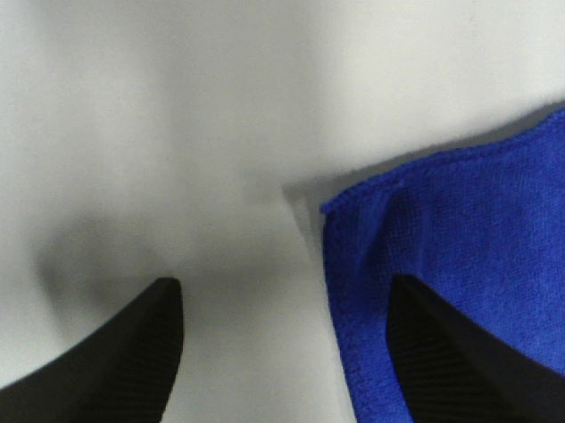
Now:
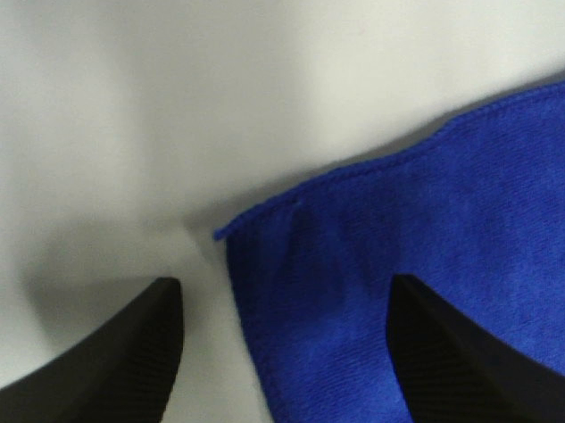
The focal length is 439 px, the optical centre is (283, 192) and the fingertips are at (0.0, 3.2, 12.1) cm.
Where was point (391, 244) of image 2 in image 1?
[480, 232]
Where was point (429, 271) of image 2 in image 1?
[514, 262]
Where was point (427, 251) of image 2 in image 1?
[513, 242]
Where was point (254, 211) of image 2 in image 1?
[358, 187]
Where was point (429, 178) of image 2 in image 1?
[527, 170]
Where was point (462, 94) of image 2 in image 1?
out of view
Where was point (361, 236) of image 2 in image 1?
[453, 222]
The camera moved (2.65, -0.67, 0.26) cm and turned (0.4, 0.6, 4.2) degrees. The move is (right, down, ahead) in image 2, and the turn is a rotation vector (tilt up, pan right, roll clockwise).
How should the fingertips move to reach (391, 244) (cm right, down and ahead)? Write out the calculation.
Same point in image 1: (480, 232)
Lens distortion: small
With the camera's turn undone = (480, 232) rotated by (-0.4, -0.6, -4.2) degrees = (477, 221)
Parallax in x = 477 - 391 = 86 px
Pixels from centre = 477 - 283 = 194 px
Depth = (focal length * move right - pixels from centre * move ahead) / parallax = (439 * 2.65 - 194 * 0.26) / 86 = (1163.35 - 50.44) / 86 = 1112.91 / 86 = 12.9 cm
Right of the camera = (x - centre x) * depth / focal length = (391 - 283) * 12.9 / 439 = 3.2 cm
Down from the camera = (y - centre y) * depth / focal length = (244 - 192) * 12.9 / 439 = 1.5 cm
From the fingertips = (right, down, depth) - fingertips = (3.2, 1.5, 12.9) - (0.0, 3.2, 12.1) = (3.2, -1.7, 0.8) cm
Would the fingertips close on that exact spot? maybe
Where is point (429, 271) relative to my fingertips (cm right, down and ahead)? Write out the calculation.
Same point in image 1: (514, 262)
Lens distortion: small
With the camera's turn undone = (514, 262) rotated by (-0.4, -0.6, -4.2) degrees = (513, 248)
Parallax in x = 513 - 429 = 84 px
Pixels from centre = 513 - 283 = 230 px
Depth = (focal length * move right - pixels from centre * move ahead) / parallax = (439 * 2.65 - 230 * 0.26) / 84 = (1163.35 - 59.8) / 84 = 1103.55 / 84 = 13.1 cm
Right of the camera = (x - centre x) * depth / focal length = (429 - 283) * 13.1 / 439 = 4.4 cm
Down from the camera = (y - centre y) * depth / focal length = (271 - 192) * 13.1 / 439 = 2.4 cm
From the fingertips = (right, down, depth) - fingertips = (4.4, 2.4, 13.1) - (0.0, 3.2, 12.1) = (4.4, -0.8, 1.0) cm
Would the fingertips close on that exact spot? maybe
